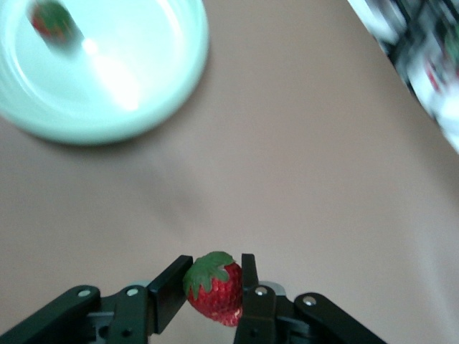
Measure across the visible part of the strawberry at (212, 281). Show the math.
True size ≈ 3.0 cm
Endpoints: (212, 252), (212, 319)
Apparent size = 319 − 252 = 67 px
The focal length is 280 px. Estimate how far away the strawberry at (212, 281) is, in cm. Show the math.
Distance = focal length × true size / apparent size = 280 × 3.0 / 67 = 12.5 cm
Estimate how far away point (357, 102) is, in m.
0.29
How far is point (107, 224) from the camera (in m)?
0.24
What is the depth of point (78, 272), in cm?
22.9
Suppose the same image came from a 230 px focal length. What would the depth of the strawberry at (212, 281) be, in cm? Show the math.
Distance = focal length × true size / apparent size = 230 × 3.0 / 67 = 10.3 cm
